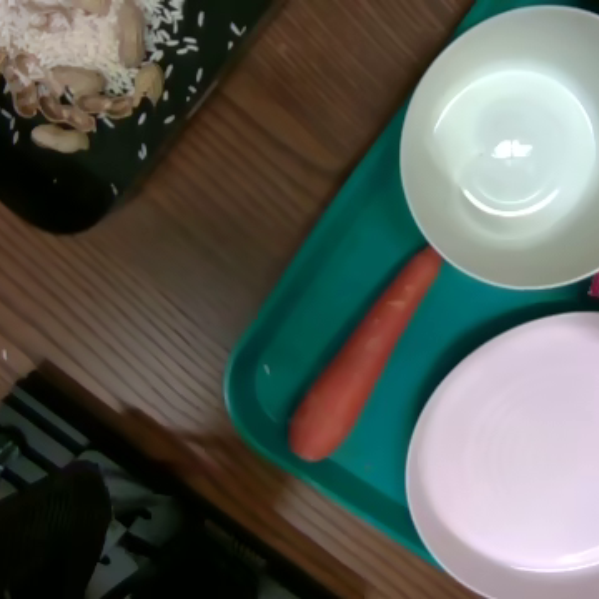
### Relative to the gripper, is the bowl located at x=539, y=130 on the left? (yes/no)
no

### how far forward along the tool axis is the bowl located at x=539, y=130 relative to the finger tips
roughly 0.211 meters

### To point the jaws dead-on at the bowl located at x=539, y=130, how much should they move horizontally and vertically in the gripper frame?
right: 0.088 meters, up: 0.030 meters

